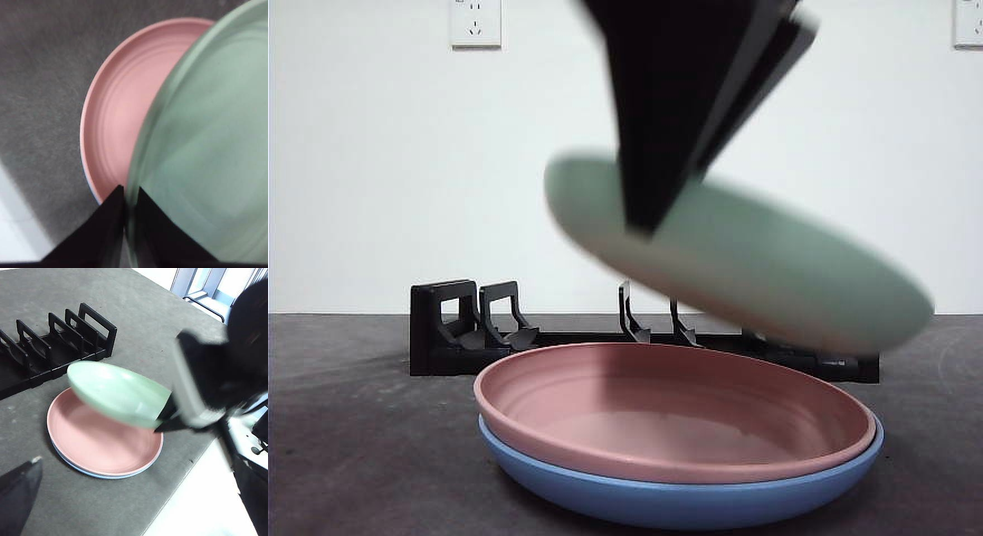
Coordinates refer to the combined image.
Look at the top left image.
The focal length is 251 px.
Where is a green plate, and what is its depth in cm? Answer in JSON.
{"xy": [223, 151], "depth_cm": 15.8}
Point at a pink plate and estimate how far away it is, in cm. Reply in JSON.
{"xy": [122, 107], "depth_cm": 23.1}
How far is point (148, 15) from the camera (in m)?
0.251
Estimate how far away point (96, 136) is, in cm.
21.9
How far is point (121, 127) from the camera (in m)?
0.231
